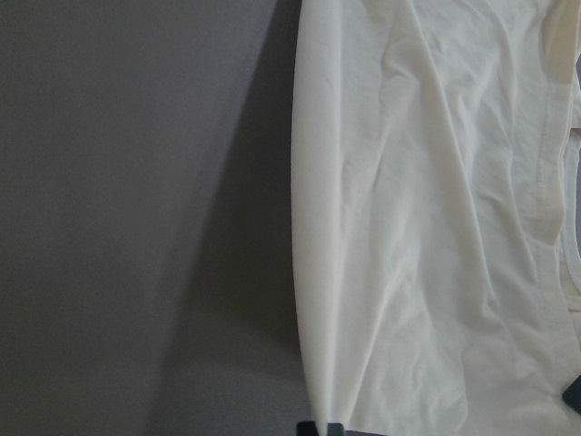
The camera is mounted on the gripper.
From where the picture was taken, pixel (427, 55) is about twenty-nine centimetres away.
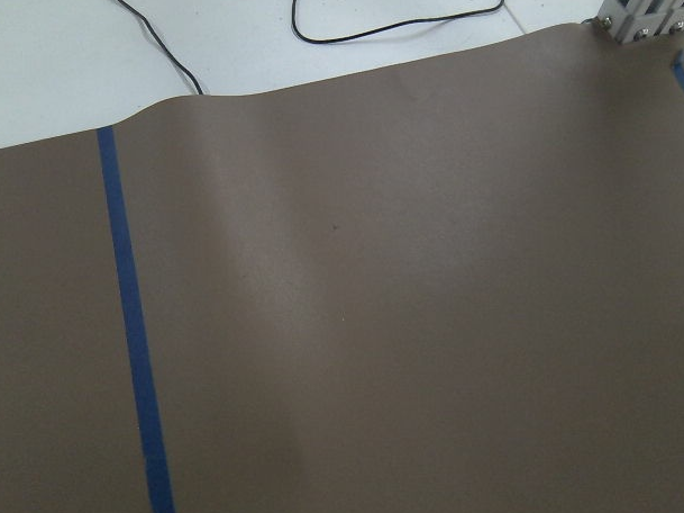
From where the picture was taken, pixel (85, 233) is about thirty centimetres away.
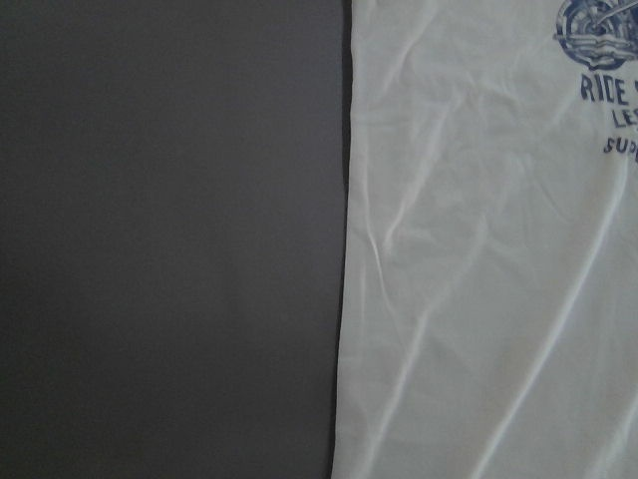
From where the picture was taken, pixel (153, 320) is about nineteen centimetres away.
